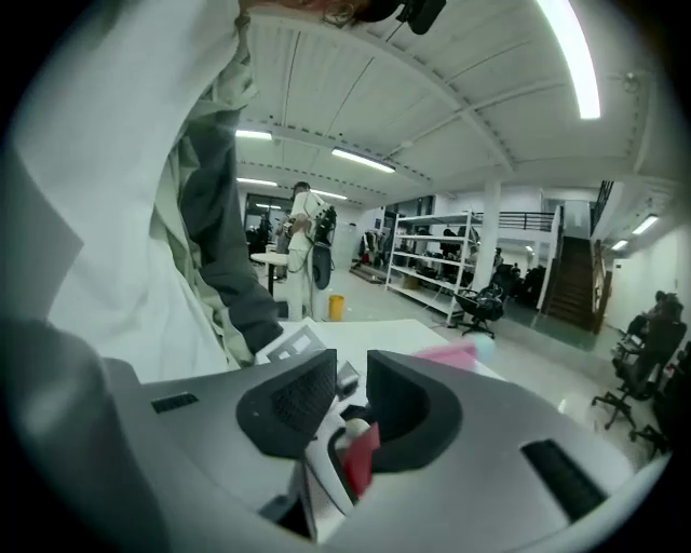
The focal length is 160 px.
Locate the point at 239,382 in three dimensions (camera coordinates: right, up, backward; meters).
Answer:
(-0.048, -0.048, -0.055)

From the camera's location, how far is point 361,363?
374mm

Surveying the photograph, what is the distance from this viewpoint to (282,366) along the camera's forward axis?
0.249 ft

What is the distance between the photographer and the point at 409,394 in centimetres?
6.6

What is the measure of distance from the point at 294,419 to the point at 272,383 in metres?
0.03

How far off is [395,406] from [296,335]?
0.11m

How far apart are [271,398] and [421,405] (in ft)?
0.21

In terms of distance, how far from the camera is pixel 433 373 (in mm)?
67

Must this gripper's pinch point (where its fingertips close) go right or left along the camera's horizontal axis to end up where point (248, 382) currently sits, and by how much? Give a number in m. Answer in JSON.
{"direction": "left", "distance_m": 0.037}

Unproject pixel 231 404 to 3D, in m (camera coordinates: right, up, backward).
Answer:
(-0.042, -0.048, -0.041)

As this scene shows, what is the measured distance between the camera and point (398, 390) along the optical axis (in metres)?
0.07

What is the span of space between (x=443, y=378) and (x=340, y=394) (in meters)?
0.12

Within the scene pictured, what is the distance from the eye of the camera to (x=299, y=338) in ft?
0.49

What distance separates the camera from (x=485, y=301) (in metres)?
1.82

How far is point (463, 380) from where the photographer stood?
56 millimetres

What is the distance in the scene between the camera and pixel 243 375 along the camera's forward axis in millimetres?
61

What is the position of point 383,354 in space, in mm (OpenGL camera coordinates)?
(22, -52, -95)

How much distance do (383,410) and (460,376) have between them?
0.05 meters

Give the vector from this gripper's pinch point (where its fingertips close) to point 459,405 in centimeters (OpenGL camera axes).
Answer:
(4.7, 0.4, 6.4)
